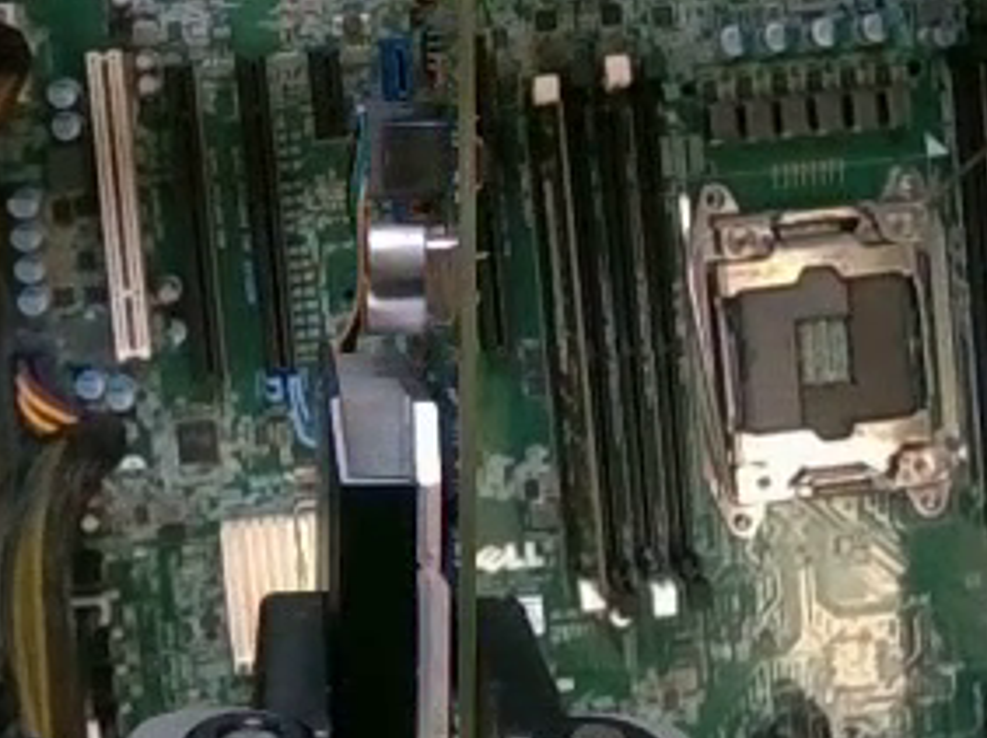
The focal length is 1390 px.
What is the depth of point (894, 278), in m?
0.395
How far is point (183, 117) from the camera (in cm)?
38.6
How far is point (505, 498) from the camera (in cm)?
39.9
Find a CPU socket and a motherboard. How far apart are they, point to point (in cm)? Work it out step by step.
CPU socket: pixel (827, 337), depth ≈ 39.6 cm
Motherboard: pixel (796, 417), depth ≈ 39.6 cm
Offset across the image ≈ 2.5 cm
Depth offset = 39.6 - 39.6 = 0.0 cm
Distance = √(offset across the image² + depth offset²) = √(2.5² + 0.0²) = 2.5 cm
